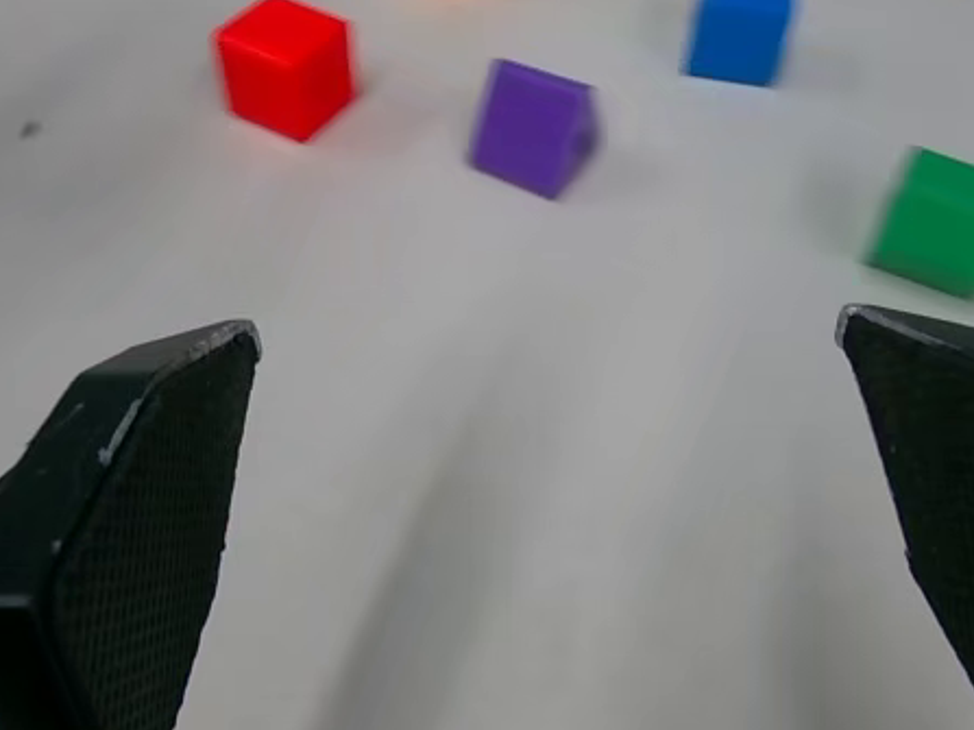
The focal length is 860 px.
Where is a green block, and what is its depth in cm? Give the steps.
Pixel: (948, 219)
Opposite edges: (928, 286), (973, 163)
Size in the image = sqrt((973 - 928)**2 + (286 - 163)**2) = 131 px
Real size ~ 3.2 cm
Distance from the camera = focal length * real size / size in the image = 860 * 3.2 / 131 = 21.0 cm
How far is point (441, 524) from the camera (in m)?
0.173
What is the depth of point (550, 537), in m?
0.171
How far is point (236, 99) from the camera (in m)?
0.254
